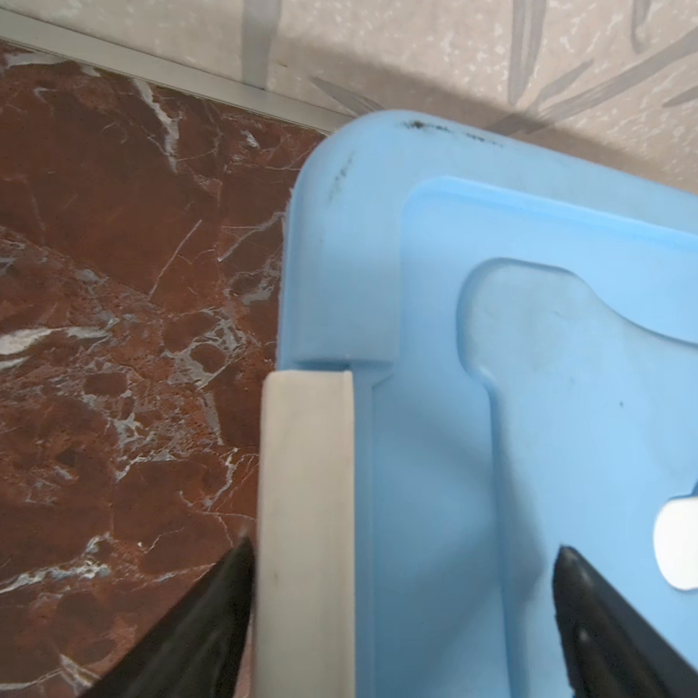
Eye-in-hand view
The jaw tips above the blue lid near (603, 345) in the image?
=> No.
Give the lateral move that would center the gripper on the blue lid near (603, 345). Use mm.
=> The side offset from the fingertips to the blue lid near (603, 345) works out to 67 mm right.
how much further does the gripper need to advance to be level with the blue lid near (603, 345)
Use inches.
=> Looking down the gripper's axis, the fingertips are behind the blue lid near (603, 345) by 2.1 in.
